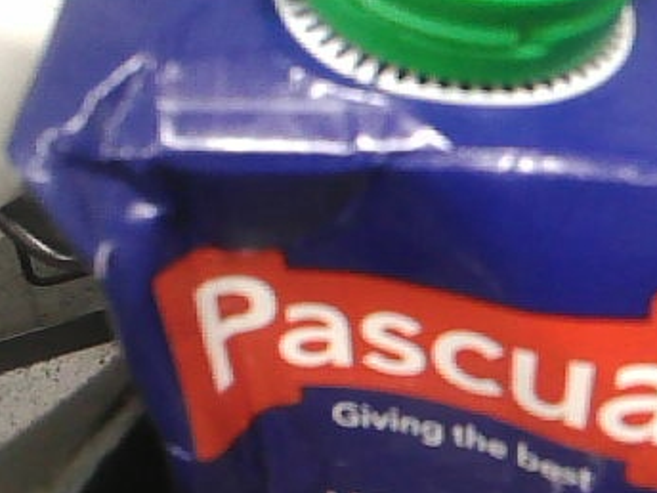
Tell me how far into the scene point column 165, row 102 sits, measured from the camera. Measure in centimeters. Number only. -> 6.4
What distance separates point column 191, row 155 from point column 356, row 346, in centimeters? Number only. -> 2.0
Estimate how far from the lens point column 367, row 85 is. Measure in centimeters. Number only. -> 6.3
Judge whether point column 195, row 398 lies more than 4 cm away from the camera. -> Yes
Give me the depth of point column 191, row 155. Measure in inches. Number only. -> 2.5
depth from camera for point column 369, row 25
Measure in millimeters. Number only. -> 62
